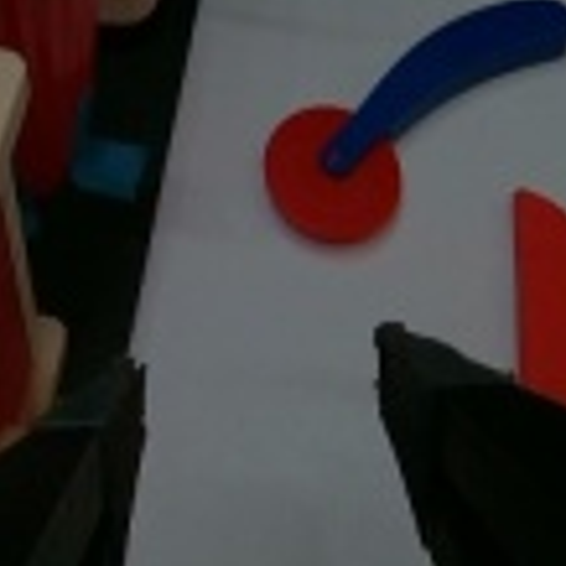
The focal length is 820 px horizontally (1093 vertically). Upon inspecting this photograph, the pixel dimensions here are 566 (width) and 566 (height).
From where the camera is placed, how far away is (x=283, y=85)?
39.1 cm

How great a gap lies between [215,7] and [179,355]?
0.523 ft

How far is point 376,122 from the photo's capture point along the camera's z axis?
0.36 m

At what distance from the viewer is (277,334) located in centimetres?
32.5

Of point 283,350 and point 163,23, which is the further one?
point 163,23

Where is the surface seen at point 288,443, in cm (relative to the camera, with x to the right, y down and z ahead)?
(0.2, 4.5, 30.4)

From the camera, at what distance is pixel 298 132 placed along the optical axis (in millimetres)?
365

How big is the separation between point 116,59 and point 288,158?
9.8 centimetres

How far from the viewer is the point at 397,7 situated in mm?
425

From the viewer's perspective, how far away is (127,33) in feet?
1.31

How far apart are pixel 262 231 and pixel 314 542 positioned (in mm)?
106

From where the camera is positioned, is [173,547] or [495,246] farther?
[495,246]

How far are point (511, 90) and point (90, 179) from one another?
0.21 m

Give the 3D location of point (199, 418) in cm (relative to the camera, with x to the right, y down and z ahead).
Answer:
(-3.1, 3.8, 30.5)

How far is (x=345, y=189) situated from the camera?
1.155ft

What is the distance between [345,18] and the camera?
41.7 centimetres
